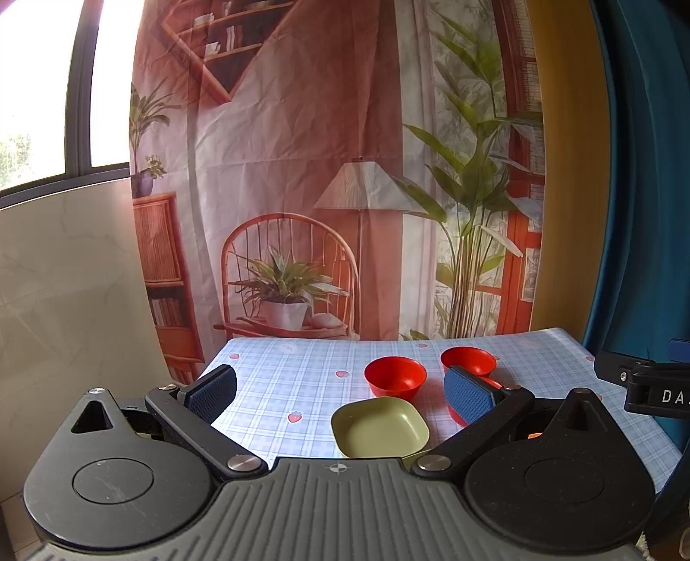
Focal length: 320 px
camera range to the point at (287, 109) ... 74 centimetres
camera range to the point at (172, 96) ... 76 centimetres
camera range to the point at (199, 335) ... 103 centimetres
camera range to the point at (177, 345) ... 107 centimetres
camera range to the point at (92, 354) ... 95 centimetres
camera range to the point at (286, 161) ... 79 centimetres
